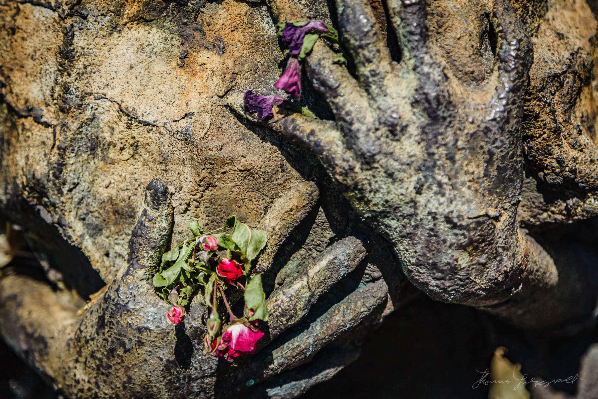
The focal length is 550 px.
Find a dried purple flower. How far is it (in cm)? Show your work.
Position in the image: (299, 34)
Endpoints: (282, 43), (323, 23)
Span in the image = √((323 - 282)² + (43 - 23)²) = 46 px
Real span ≈ 2.6 cm
Distance from the camera = focal length · real span / span in the image = 550 · 2.6 / 46 = 31.1 cm
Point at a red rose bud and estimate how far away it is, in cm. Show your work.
Position in the image: (239, 340)
Endpoints: (218, 347), (263, 332)
Span in the image = √((263 - 218)² + (347 - 332)²) = 47 px
Real span ≈ 2.7 cm
Distance from the camera = focal length · real span / span in the image = 550 · 2.7 / 47 = 31.6 cm
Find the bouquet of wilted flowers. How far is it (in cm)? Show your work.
Position in the image: (213, 282)
Endpoints: (196, 222), (237, 354)
Span in the image = √((237 - 196)² + (354 - 222)²) = 138 px
Real span ≈ 8.2 cm
Distance from the camera = focal length · real span / span in the image = 550 · 8.2 / 138 = 32.7 cm
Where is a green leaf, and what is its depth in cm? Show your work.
Position in the image: (256, 299)
Endpoints: (253, 277), (259, 319)
Span in the image = √((259 - 253)² + (319 - 277)²) = 42 px
Real span ≈ 2.4 cm
Distance from the camera = focal length · real span / span in the image = 550 · 2.4 / 42 = 31.4 cm
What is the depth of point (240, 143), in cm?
35.4
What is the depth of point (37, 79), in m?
0.398
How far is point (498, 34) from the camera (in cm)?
31.8
